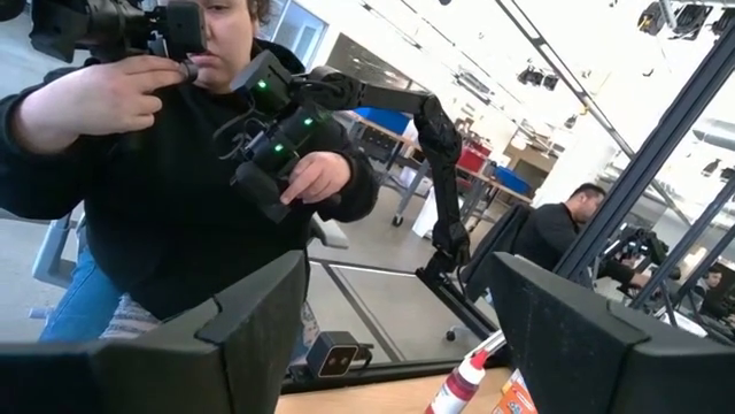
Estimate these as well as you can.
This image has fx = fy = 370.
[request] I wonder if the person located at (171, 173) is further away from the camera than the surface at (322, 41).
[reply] nope
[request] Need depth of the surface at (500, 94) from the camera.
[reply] around 4.983 meters
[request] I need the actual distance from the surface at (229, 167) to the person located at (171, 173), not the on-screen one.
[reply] around 0.078 meters
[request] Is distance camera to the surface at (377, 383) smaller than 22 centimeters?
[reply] nope
